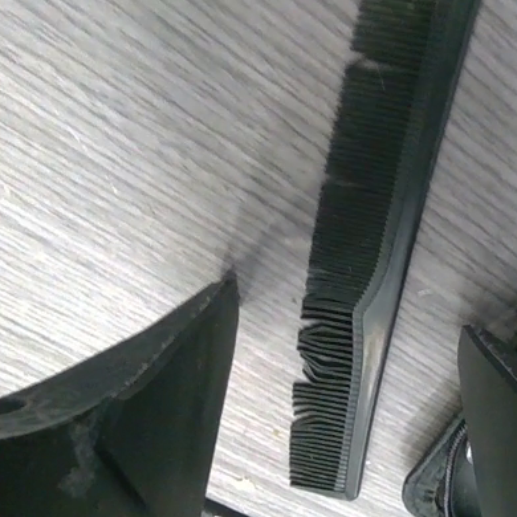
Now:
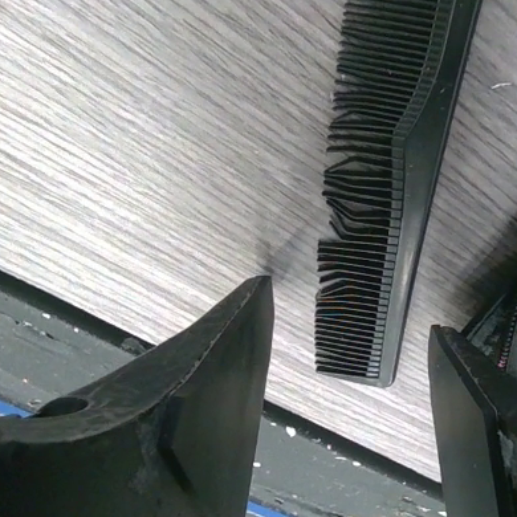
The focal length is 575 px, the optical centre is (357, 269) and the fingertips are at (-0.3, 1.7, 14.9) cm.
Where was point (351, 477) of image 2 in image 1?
out of view
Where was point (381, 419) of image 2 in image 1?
out of view
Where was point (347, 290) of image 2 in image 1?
[316, 421]
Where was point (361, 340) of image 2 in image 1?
[329, 461]
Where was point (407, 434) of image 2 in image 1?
out of view
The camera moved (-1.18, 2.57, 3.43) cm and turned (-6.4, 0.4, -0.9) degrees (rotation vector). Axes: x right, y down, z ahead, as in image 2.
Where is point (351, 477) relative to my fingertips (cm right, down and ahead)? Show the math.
In image 1: out of view, so can't triangulate
Depth ≈ 22.7 cm
Right of the camera = (x − centre x) × depth / focal length = (351 − 357) × 22.7 / 575 = -0.2 cm
Down from the camera = (y − centre y) × depth / focal length = (477 − 269) × 22.7 / 575 = 8.2 cm
Offset = (right, down, depth) − fingertips = (-0.2, 8.2, 22.7) − (-0.3, 1.7, 14.9) = (0.1, 6.5, 7.8) cm
Would closing now pinch that exact spot? no
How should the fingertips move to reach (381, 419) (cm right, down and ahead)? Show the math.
In image 1: out of view, so can't triangulate
Depth ≈ 19.8 cm
Right of the camera = (x − centre x) × depth / focal length = (381 − 357) × 19.8 / 575 = 0.8 cm
Down from the camera = (y − centre y) × depth / focal length = (419 − 269) × 19.8 / 575 = 5.2 cm
Offset = (right, down, depth) − fingertips = (0.8, 5.2, 19.8) − (-0.3, 1.7, 14.9) = (1.1, 3.5, 4.9) cm
Would closing now pinch that exact spot? no
